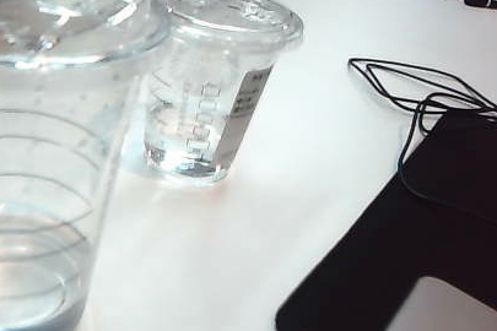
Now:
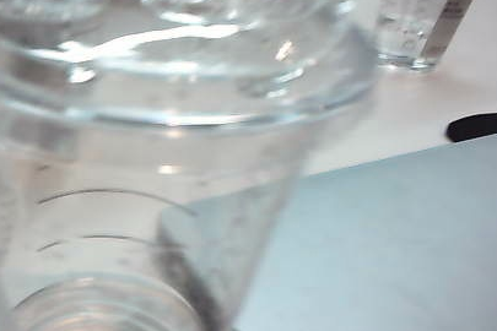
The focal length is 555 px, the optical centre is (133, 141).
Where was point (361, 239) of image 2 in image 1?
out of view
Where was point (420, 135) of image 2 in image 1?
out of view
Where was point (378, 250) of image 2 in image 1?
out of view
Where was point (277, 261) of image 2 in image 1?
out of view
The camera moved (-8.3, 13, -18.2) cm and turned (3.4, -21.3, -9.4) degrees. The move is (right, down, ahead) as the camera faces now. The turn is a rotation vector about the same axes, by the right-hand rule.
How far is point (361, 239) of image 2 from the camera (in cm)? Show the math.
Match in image 1: out of view, so can't triangulate
Depth by eye ≈ 26.2 cm
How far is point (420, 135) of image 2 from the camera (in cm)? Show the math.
Match in image 1: out of view, so can't triangulate
Depth by eye ≈ 40.8 cm
